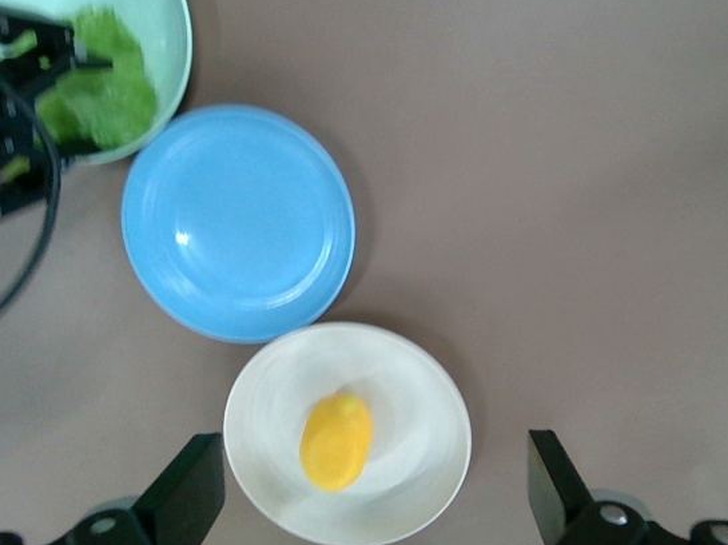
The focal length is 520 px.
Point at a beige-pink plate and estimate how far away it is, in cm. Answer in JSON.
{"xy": [418, 452], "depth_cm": 48.3}
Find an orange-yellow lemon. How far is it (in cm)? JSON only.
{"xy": [337, 441], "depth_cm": 42.6}
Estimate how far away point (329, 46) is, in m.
0.414
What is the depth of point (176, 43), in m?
0.401
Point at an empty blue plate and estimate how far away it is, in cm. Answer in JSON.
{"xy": [239, 225], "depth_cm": 44.1}
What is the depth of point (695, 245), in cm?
43.8
